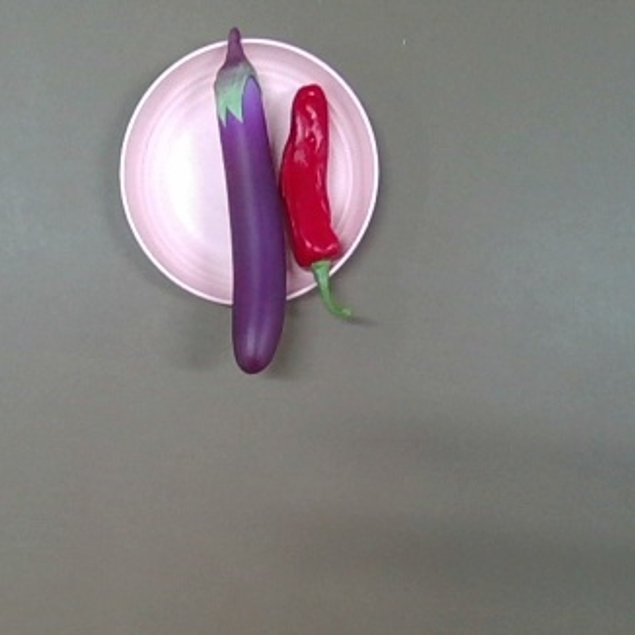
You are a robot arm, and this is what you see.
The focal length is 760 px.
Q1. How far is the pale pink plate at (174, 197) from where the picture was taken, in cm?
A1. 60.0 centimetres.

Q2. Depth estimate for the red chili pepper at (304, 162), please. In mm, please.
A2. 556 millimetres.

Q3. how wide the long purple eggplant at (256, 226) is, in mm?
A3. 37 millimetres.

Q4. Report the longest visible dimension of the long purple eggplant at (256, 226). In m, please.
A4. 0.249 metres.

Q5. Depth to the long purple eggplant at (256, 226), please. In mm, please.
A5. 553 millimetres.

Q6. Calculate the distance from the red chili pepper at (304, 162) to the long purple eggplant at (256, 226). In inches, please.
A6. 2.4 inches.

